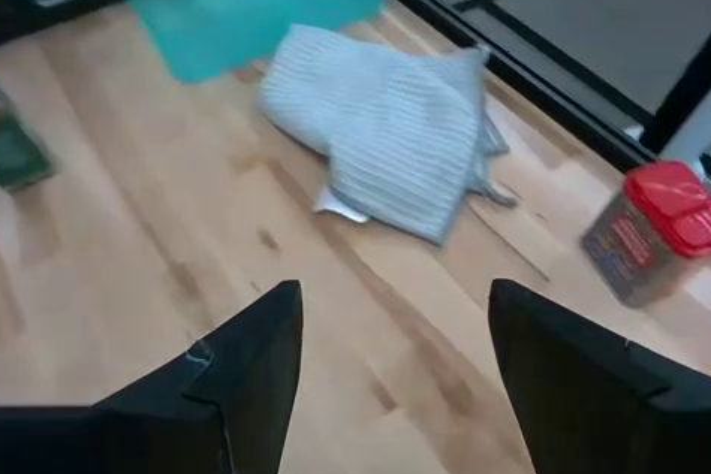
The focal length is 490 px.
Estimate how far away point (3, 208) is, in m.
0.39
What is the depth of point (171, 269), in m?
0.36
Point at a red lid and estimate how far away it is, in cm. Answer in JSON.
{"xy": [698, 226], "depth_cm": 28.8}
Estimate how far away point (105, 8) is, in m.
0.54
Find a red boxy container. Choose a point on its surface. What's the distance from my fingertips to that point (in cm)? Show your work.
Where the fingertips would meet: pixel (410, 305), depth ≈ 10.9 cm
Red boxy container: pixel (665, 225), depth ≈ 29.3 cm
Ahead = object depth − fingertip depth = 29.3 − 10.9 = 18.4 cm
Right of the fingertips ≈ 17.3 cm
Down from the fingertips ≈ -1.7 cm
Total distance = √(ahead² + right² + down²) = √(18.4² + 17.3² + (-1.7)²) = 25.3 cm
